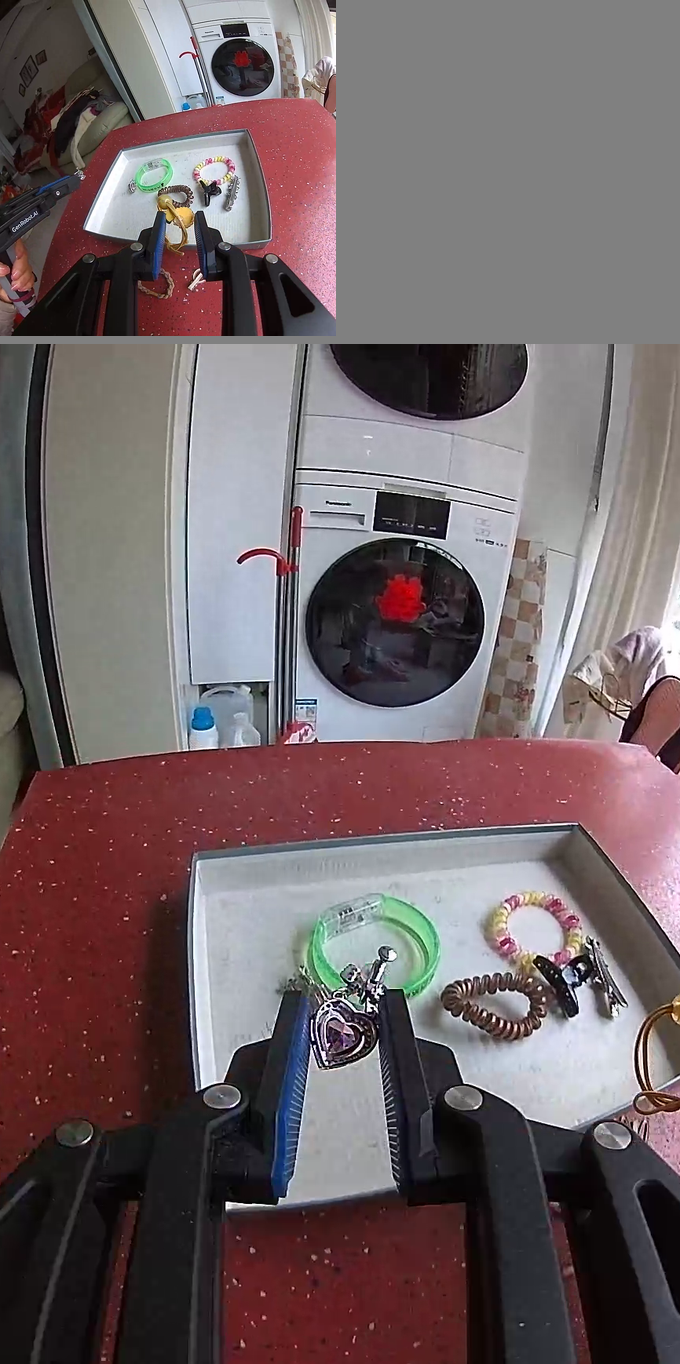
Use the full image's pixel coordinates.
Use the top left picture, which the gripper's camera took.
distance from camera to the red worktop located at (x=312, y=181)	7.1 inches
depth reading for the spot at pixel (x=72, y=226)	12.5 inches
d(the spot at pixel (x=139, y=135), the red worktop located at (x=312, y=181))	18.0 inches
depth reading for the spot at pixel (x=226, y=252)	2.6 inches
